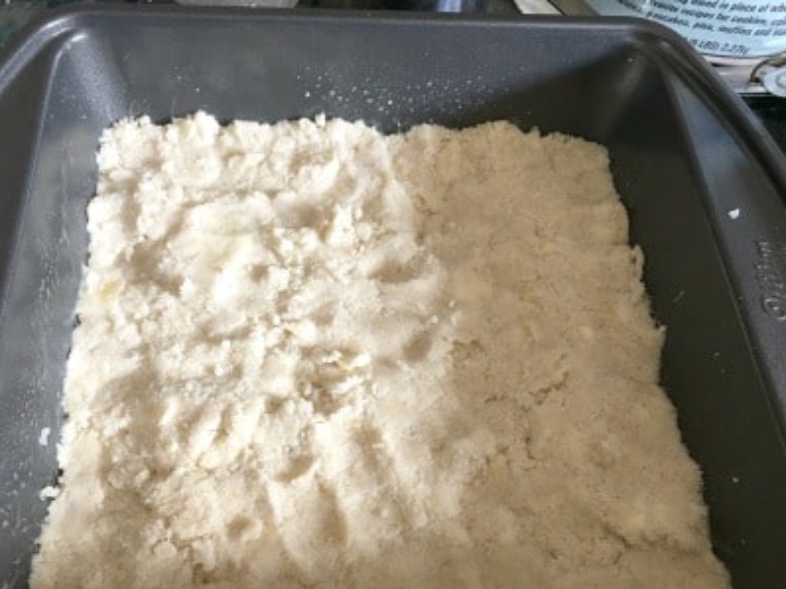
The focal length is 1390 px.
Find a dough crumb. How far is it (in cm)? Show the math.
Location: (363, 402)
Opposite edges: (67, 379), (676, 426)
Span in the image = √((676 − 67)² + (426 − 379)²) = 611 px
Actual span ≈ 20.0 cm
Distance from the camera = focal length × actual span / span in the image = 1390 × 20.0 / 611 = 45.5 cm
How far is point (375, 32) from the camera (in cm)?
49.4
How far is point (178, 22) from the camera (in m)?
0.492
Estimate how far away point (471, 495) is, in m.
0.443
